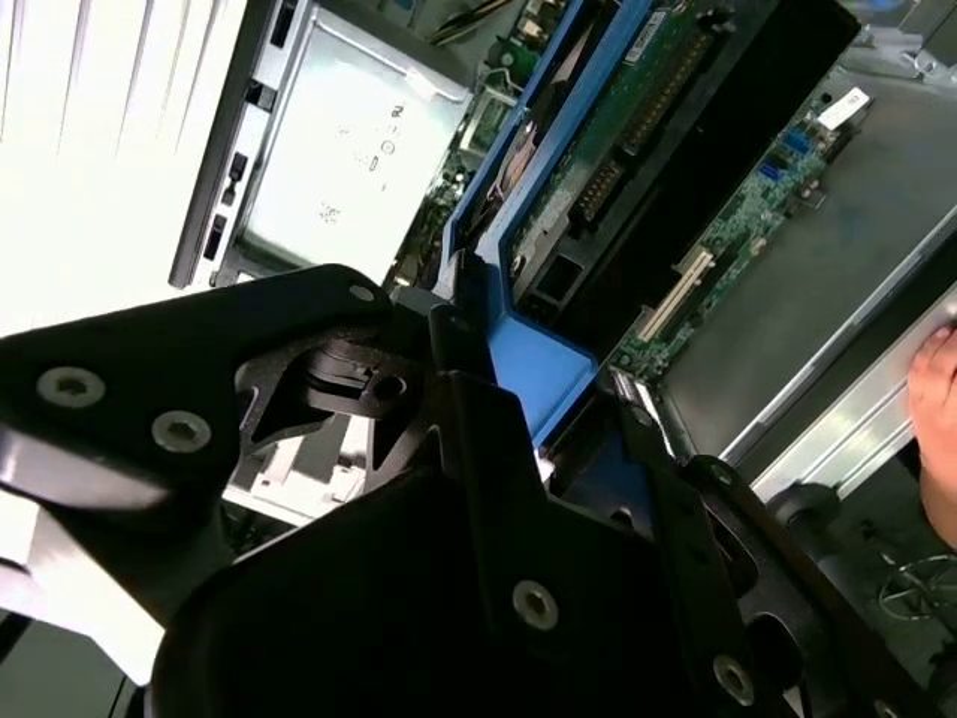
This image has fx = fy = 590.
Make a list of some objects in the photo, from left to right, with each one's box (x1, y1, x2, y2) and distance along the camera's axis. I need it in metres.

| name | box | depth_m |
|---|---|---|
| green circuit board | [511, 0, 713, 262] | 0.115 |
| green circuit board | [610, 108, 833, 381] | 0.428 |

